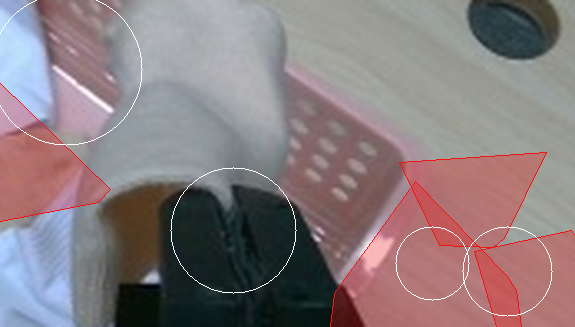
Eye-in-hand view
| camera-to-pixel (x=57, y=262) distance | 305 mm. |
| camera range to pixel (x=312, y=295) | 79 mm. |
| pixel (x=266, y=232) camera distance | 95 mm. |
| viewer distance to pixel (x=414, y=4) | 418 mm. |
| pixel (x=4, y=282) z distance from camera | 300 mm. |
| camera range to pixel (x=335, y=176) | 331 mm. |
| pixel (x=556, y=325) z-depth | 357 mm. |
